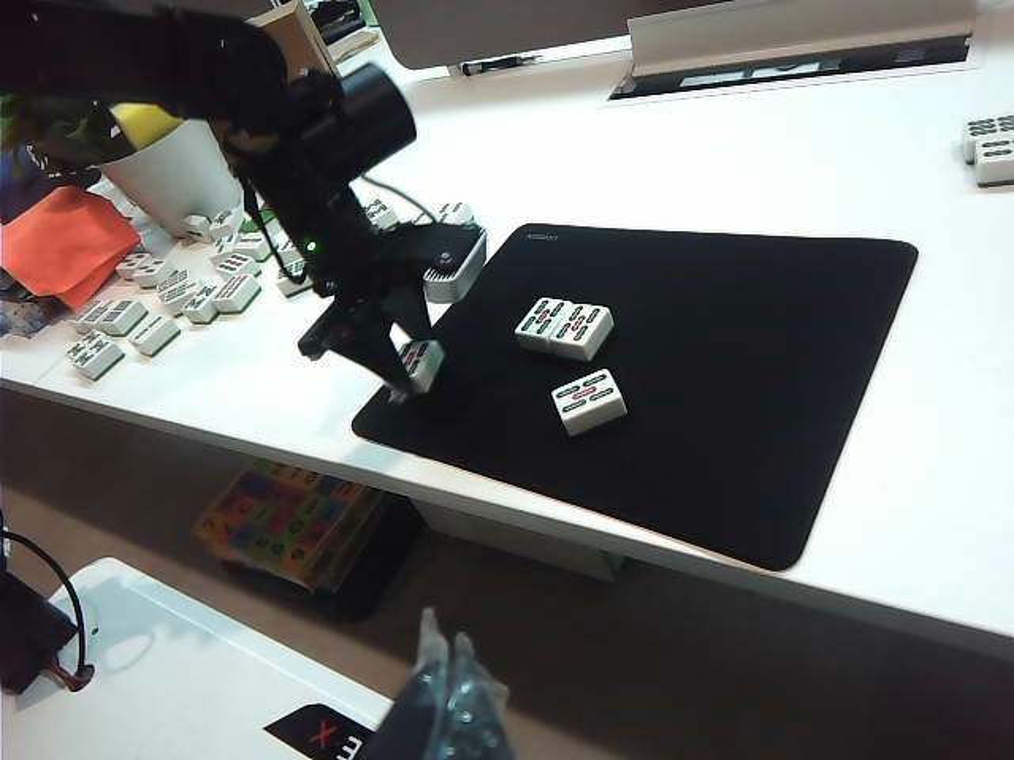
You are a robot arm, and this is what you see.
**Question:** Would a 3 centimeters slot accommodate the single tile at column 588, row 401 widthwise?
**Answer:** nope

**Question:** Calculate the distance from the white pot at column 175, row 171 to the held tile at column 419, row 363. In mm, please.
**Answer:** Around 622 millimeters, point to point.

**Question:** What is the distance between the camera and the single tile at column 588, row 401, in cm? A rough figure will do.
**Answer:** 49 centimeters or so.

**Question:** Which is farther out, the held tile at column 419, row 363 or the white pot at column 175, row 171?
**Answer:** The white pot, I'd say.

